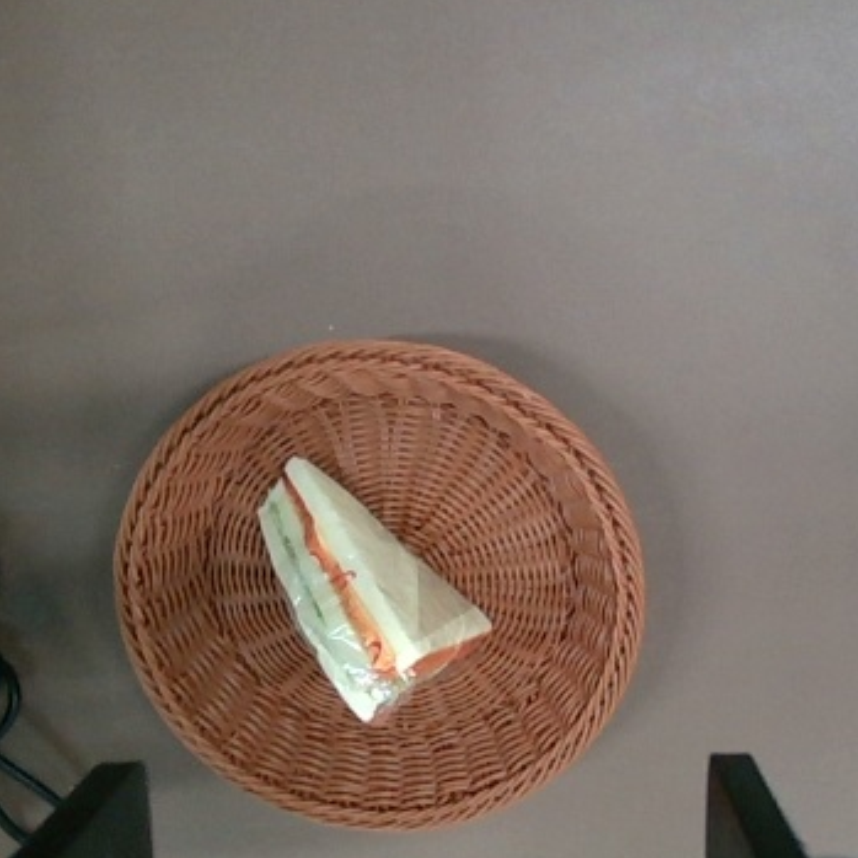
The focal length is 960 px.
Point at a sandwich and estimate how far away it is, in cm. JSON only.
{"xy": [367, 591], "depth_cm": 47.7}
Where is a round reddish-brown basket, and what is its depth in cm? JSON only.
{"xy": [524, 488], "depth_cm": 55.5}
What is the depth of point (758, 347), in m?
0.551
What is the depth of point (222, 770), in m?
0.553
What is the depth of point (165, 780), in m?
0.615
